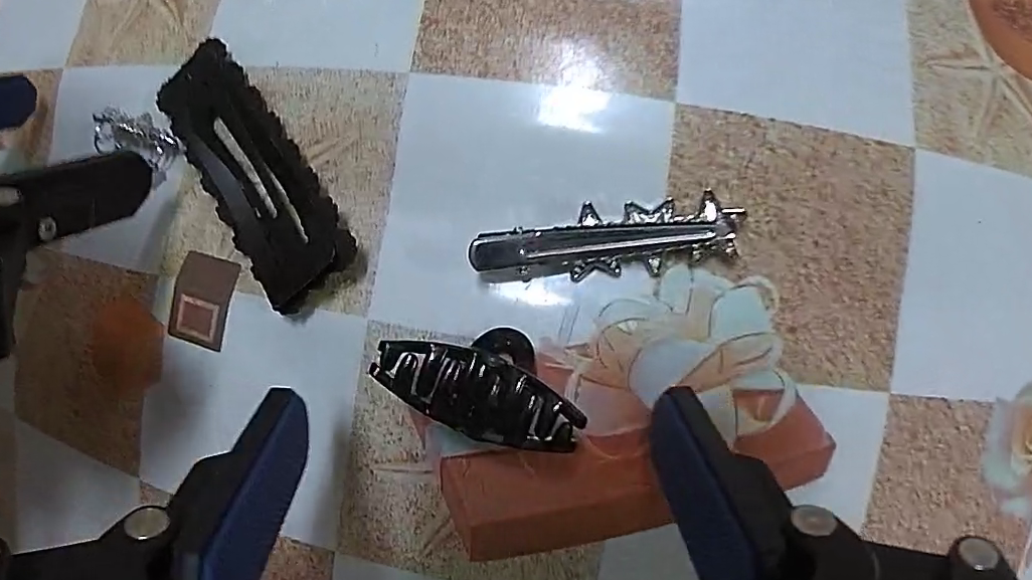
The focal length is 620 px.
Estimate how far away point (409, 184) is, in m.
0.152
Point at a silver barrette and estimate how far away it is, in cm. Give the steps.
Location: (605, 243)
Endpoints: (466, 255), (739, 226)
Size in pixels = √((739 − 466)² + (255 − 226)²) = 275 px
True size ≈ 6.5 cm
Depth = focal length × true size ÷ size in pixels = 620 × 6.5 ÷ 275 = 14.7 cm
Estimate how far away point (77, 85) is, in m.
0.177
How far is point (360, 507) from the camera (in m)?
0.147
